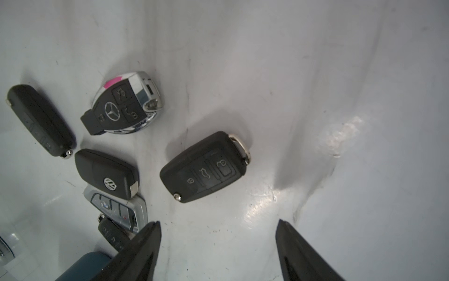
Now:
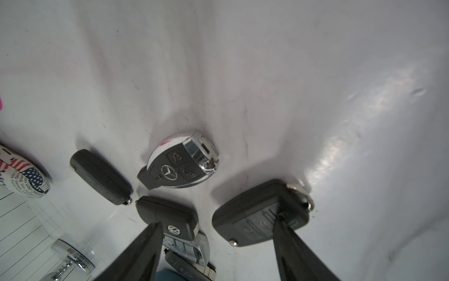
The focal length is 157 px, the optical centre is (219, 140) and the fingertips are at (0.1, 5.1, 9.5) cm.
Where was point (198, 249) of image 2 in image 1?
[134, 213]
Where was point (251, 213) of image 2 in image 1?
[194, 160]
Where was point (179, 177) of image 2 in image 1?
[122, 117]
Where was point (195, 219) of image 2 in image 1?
[136, 177]
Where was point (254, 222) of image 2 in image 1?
[197, 170]
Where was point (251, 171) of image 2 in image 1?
[191, 125]
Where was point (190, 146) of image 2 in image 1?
[134, 83]
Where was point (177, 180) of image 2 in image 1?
[119, 121]
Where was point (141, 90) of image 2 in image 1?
[100, 27]
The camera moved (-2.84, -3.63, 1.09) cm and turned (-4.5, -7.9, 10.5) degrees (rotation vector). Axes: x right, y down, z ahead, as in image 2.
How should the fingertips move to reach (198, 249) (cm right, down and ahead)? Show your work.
Same point in image 1: (134, 213)
Lens distortion: small
With the camera's turn undone = (134, 213) rotated by (4.5, 7.9, -10.5) degrees = (174, 206)
Parallax in y = 206 − 249 = -43 px
Pixels from centre = 206 − 140 = 66 px
Depth = (focal length × move down − pixels from centre × move ahead) / parallax = (157 × (-3.63) − 66 × 1.09) / (-43) = (-569.91 − 71.94) / (-43) = -641.85 / (-43) = 14.9 cm
Right of the camera ≈ -2.0 cm
Down from the camera ≈ 9.7 cm
From the fingertips = (right, down, depth) − fingertips = (-2.0, 9.7, 14.9) − (0.1, 5.1, 9.5) = (-2.1, 4.6, 5.4) cm
Is that point where the fingertips would close? no
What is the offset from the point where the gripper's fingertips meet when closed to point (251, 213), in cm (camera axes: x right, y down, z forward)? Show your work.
Same point in image 1: (194, 160)
Lens distortion: small
With the camera's turn undone = (194, 160) rotated by (4.5, 7.9, -10.5) degrees = (219, 150)
Parallax in y = 150 − 213 = -63 px
Pixels from centre = 150 − 140 = 10 px
Depth = (focal length × move down − pixels from centre × move ahead) / parallax = (157 × (-3.63) − 10 × 1.09) / (-63) = (-569.91 − 10.9) / (-63) = -580.81 / (-63) = 9.2 cm
Right of the camera ≈ 1.9 cm
Down from the camera ≈ 4.0 cm
From the fingertips = (right, down, depth) − fingertips = (1.9, 4.0, 9.2) − (0.1, 5.1, 9.5) = (1.8, -1.1, -0.3) cm
Is that point where the fingertips would close? maybe
